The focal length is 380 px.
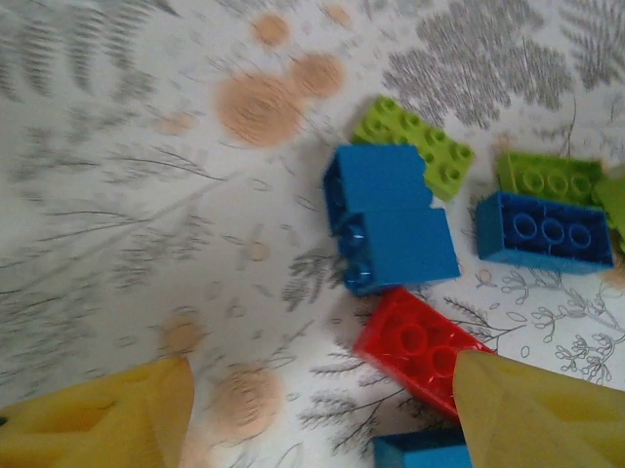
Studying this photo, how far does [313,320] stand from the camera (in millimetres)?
172

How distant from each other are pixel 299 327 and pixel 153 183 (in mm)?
94

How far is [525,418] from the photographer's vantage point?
0.207ft

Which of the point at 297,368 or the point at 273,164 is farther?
the point at 273,164

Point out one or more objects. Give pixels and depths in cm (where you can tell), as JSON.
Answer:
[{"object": "red brick", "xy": [415, 346], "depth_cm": 15.7}, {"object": "lime brick", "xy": [415, 141]}, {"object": "blue six-stud brick", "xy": [542, 229], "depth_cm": 18.9}]

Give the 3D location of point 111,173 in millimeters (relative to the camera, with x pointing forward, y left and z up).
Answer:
(174, 94, 28)

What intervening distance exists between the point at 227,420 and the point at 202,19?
8.13 inches

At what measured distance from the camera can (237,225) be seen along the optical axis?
17.9 cm

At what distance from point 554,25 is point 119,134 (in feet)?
0.995

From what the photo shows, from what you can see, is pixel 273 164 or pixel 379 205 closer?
pixel 379 205

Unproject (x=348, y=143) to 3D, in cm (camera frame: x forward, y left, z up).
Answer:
(20.6, -1.7, 4.9)

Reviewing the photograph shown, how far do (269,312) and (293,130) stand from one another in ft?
0.315

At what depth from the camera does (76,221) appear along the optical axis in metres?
0.164

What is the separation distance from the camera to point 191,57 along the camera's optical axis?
0.203 metres

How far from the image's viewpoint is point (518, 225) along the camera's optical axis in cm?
19.4

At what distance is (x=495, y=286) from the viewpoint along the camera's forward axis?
197mm

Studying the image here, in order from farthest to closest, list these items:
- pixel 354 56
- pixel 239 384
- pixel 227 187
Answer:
pixel 354 56
pixel 227 187
pixel 239 384

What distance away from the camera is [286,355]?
16.5cm
